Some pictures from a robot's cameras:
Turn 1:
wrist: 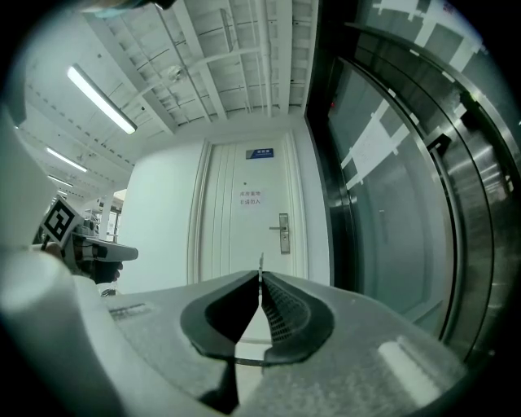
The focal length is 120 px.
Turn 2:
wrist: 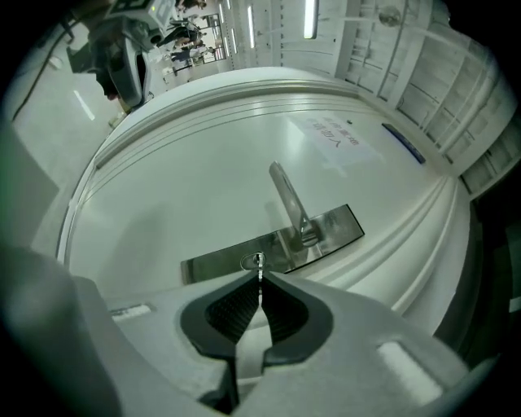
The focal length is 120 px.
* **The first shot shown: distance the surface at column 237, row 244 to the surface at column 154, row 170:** 152 centimeters
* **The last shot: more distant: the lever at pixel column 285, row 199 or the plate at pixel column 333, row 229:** the plate
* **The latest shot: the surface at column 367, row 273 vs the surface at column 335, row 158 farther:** the surface at column 335, row 158
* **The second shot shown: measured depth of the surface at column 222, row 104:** 51 centimeters
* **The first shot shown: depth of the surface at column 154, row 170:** 131 centimeters
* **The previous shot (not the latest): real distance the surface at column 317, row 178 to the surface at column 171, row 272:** 164 centimeters
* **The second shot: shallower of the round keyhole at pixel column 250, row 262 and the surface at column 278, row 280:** the surface at column 278, row 280
